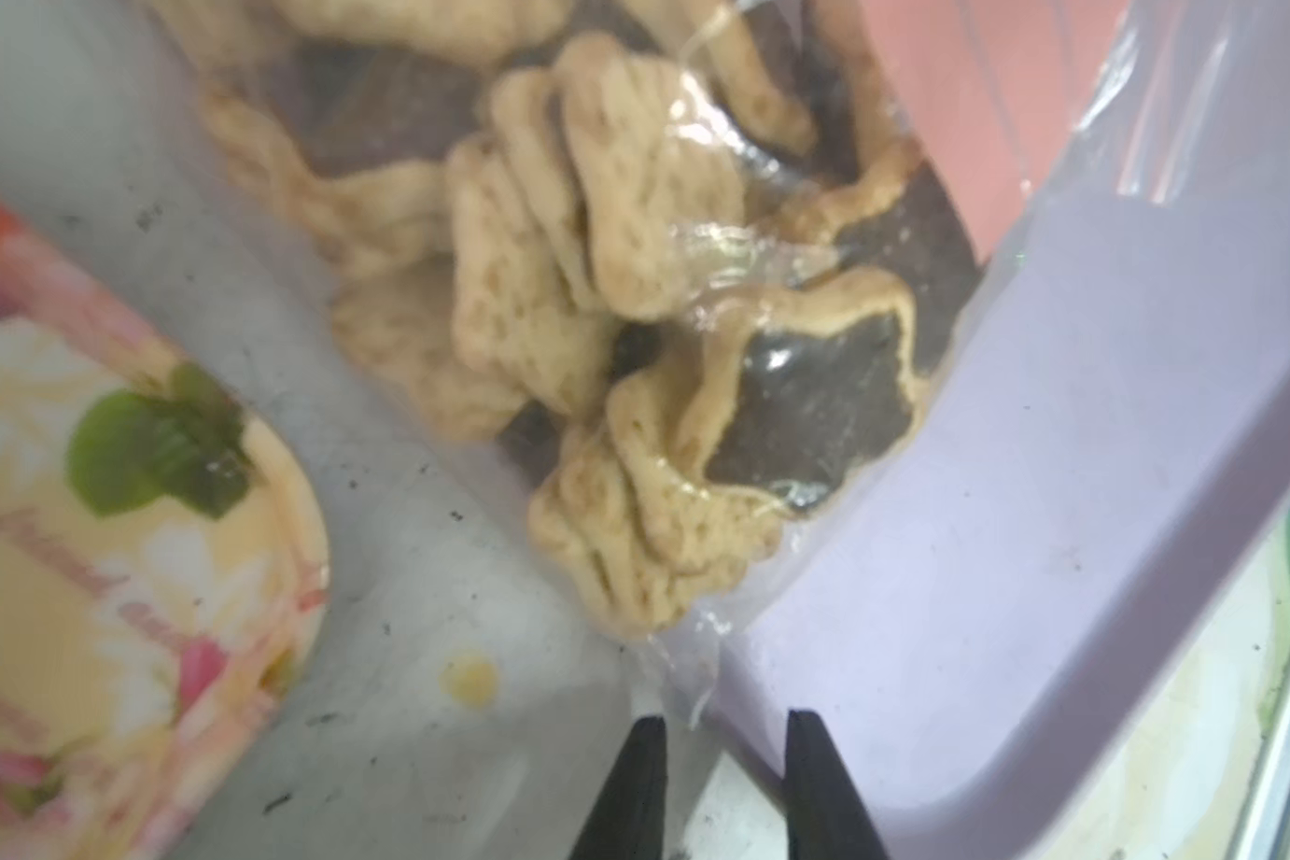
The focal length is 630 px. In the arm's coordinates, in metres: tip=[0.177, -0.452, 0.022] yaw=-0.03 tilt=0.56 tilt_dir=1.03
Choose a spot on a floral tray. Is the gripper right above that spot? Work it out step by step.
Floral tray: at (93, 540)
Spot straight below the gripper: (716, 725)
Gap right in the image ≈ -0.083 m
Gap up in the image ≈ 0.034 m
Image right, in the arm's axes = (cos(yaw), sin(yaw)) = (cos(-0.03), sin(-0.03)) = (1.000, -0.030)
Image up, in the arm's axes = (-sin(yaw), cos(yaw)) = (0.030, 1.000)
Move = gap right × image right + gap up × image up = -0.083 × (1.000, -0.030) + 0.034 × (0.030, 1.000) = (-0.082, 0.036) m
New position = tip + move = (0.177, -0.452) + (-0.082, 0.036) = (0.095, -0.416) m
Distance to move = √((-0.082)² + 0.036²) = 0.090 m
Lined up (within 0.02 m)? 0.090 ≥ 0.02, so no
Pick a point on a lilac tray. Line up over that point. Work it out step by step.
Lilac tray: at (1176, 349)
Spot straight below the gripper: (716, 725)
Gap right in the image ≈ 0.107 m
Gap up in the image ≈ 0.061 m
Image right, in the arm's axes = (cos(yaw), sin(yaw)) = (cos(-0.03), sin(-0.03)) = (1.000, -0.030)
Image up, in the arm's axes = (-sin(yaw), cos(yaw)) = (0.030, 1.000)
Move = gap right × image right + gap up × image up = 0.107 × (1.000, -0.030) + 0.061 × (0.030, 1.000) = (0.109, 0.058) m
New position = tip + move = (0.177, -0.452) + (0.109, 0.058) = (0.286, -0.394) m
Distance to move = √(0.109² + 0.058²) = 0.123 m
Lined up before moving (within 0.02 m)? 0.123 ≥ 0.02, so no
